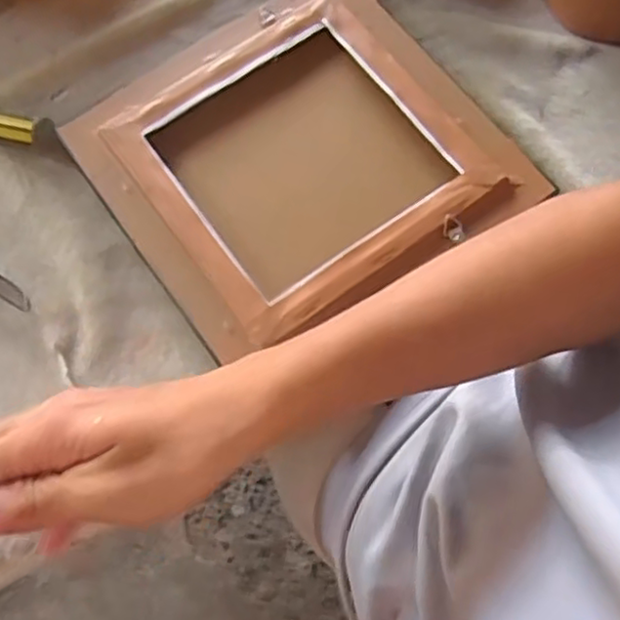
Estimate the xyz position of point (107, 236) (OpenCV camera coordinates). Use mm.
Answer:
(-137, -50, 466)

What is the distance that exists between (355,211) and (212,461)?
0.249 m

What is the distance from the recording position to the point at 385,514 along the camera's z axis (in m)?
0.399

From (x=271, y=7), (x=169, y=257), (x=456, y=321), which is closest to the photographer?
(x=456, y=321)

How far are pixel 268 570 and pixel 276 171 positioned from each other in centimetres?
81.1

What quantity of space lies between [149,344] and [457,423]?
0.207 metres

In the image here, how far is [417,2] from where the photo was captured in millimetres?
527

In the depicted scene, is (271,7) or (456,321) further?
(271,7)

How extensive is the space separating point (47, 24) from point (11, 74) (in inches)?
2.01

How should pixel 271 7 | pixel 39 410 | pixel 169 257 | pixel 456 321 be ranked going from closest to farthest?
pixel 39 410, pixel 456 321, pixel 169 257, pixel 271 7

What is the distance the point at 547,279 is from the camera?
0.298 metres

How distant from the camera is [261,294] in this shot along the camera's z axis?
43.3cm

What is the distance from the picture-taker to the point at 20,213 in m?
0.479

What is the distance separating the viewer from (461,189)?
44.4cm

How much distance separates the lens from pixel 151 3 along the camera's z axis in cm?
54.4

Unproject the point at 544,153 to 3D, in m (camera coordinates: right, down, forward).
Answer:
(0.165, -0.109, 0.467)

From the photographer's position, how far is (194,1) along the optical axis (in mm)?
541

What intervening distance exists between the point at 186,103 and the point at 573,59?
28.7 centimetres

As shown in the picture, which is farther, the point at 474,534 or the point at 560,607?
the point at 474,534

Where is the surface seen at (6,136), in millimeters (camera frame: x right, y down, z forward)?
(-216, -124, 491)

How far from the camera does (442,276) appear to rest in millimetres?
303

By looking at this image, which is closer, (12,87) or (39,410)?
(39,410)
